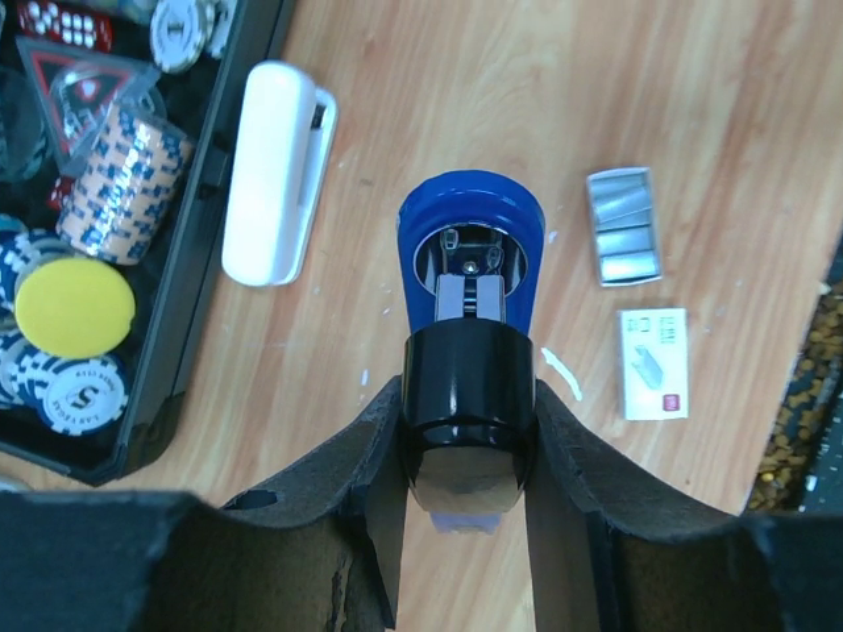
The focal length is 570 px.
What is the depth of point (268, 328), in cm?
31.4
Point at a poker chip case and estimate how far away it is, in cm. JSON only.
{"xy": [171, 279], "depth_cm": 27.0}
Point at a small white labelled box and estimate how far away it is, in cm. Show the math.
Location: (652, 328)
Edges: (653, 310), (655, 419)
Apparent size = sqrt((655 - 653)^2 + (419 - 310)^2) = 109 px
Physical size: about 5.4 cm
Depth = focal length * physical size / apparent size = 570 * 5.4 / 109 = 28.2 cm
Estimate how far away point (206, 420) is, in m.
0.320
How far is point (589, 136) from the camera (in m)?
0.292
